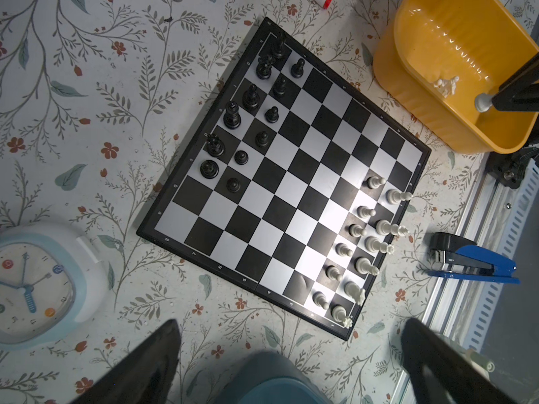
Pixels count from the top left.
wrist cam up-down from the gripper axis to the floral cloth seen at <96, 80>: up: 9 cm
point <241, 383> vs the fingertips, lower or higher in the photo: lower
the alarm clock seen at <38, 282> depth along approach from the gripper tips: 10 cm
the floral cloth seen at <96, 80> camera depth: 25 cm
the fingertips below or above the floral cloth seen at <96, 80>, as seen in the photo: below
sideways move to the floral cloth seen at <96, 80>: left: 21 cm
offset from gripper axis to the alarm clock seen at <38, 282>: left: 23 cm, down: 7 cm
